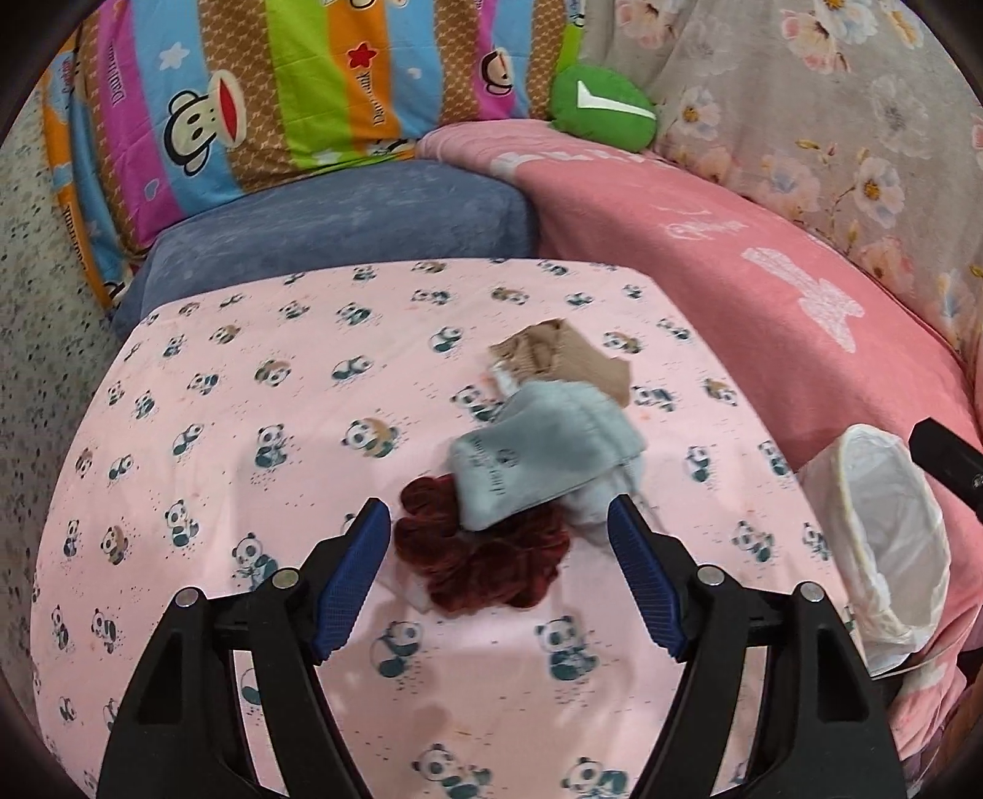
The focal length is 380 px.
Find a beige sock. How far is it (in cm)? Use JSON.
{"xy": [547, 351], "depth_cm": 24.0}
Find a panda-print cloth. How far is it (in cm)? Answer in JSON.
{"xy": [237, 434], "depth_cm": 22.3}
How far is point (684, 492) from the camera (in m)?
0.227
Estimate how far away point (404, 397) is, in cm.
26.0
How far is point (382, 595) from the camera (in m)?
0.171
